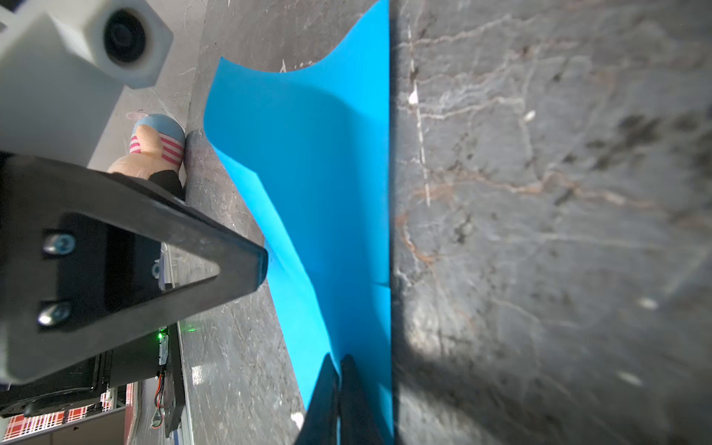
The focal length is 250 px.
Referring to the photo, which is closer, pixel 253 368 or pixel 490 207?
pixel 490 207

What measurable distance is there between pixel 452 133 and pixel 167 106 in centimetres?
57.3

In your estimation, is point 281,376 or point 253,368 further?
point 253,368

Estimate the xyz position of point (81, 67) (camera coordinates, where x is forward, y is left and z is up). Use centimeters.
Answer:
(10.0, 10.4, 5.9)

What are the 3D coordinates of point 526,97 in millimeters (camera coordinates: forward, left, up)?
(61, -45, 29)

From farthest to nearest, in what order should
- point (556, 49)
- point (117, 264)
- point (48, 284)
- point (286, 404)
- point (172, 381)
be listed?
point (172, 381) > point (286, 404) > point (117, 264) > point (48, 284) > point (556, 49)

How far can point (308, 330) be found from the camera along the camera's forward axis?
11.4 centimetres

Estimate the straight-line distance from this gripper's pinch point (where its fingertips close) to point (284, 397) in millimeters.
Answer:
58

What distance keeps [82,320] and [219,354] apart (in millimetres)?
146

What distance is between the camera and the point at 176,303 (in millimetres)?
92

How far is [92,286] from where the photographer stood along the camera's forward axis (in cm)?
9.2

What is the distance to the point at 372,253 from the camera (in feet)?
0.29

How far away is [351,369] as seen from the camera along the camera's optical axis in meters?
0.08

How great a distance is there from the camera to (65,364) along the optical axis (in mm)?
81

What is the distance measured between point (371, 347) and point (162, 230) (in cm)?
8.3

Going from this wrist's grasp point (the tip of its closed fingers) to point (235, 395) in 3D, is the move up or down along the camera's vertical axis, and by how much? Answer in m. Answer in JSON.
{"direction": "down", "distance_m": 0.066}

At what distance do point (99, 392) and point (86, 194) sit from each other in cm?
34.8

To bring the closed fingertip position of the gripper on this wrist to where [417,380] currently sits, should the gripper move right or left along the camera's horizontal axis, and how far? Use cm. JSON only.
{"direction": "right", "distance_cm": 2.4}

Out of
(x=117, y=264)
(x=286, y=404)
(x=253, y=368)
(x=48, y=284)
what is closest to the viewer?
(x=48, y=284)

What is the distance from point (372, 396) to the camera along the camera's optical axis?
8.4 centimetres

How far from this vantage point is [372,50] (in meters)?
0.09

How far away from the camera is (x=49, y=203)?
0.257 ft

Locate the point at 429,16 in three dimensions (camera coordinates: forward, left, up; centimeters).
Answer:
(8.3, -2.9, 6.4)

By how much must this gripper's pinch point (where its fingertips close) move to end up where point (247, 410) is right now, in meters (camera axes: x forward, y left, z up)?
(0.069, 0.060, -0.064)

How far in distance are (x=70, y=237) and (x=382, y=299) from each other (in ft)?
0.35
